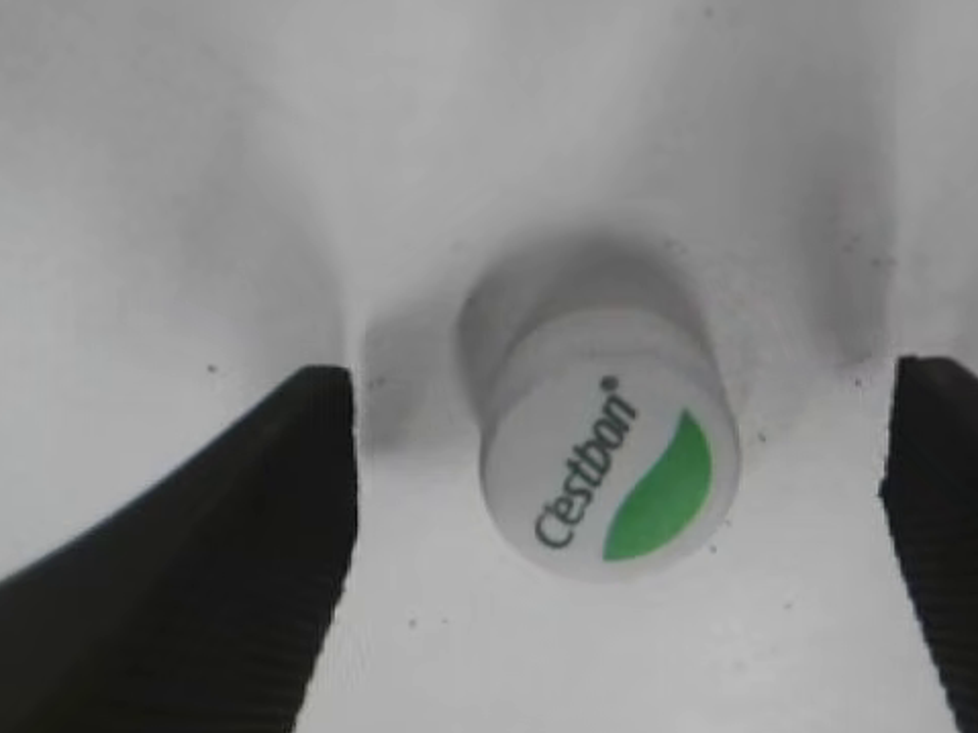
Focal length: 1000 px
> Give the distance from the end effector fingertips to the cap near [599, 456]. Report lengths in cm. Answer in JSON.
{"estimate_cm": 0.8}
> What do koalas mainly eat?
Koalas mainly eat eucalyptus leaves.
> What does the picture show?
A white cap with the word C'estbon and a green leaf-like shape sits on a pale surface between two dark gripper fingers.
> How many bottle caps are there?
Just one
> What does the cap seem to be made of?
Plastic
